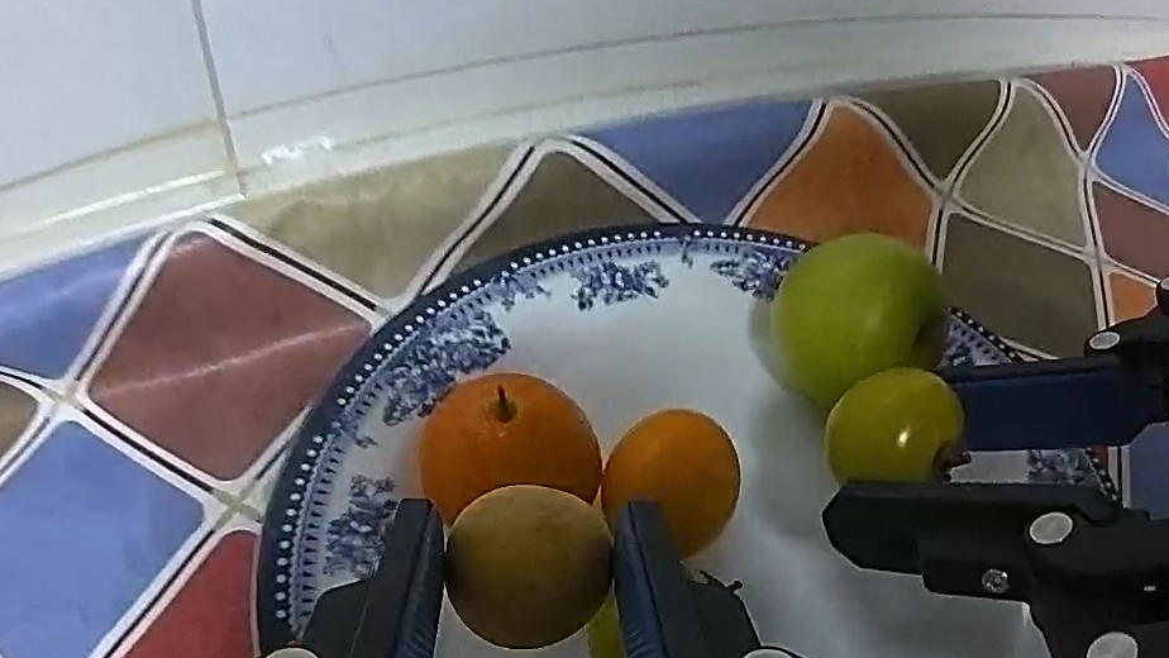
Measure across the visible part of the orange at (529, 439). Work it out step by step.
True span: about 3.8 cm
Opposite edges: (419, 457), (593, 429)
Apparent span = sqrt((593 - 419)^2 + (457 - 429)^2) = 176 px
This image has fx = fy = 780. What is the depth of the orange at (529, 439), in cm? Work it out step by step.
Depth = focal length * true span / apparent span = 780 * 3.8 / 176 = 16.8 cm
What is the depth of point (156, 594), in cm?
16.8
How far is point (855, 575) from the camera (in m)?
0.168
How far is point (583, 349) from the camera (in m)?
0.217
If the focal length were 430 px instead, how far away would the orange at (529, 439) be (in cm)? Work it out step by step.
Depth = focal length * true span / apparent span = 430 * 3.8 / 176 = 9.3 cm
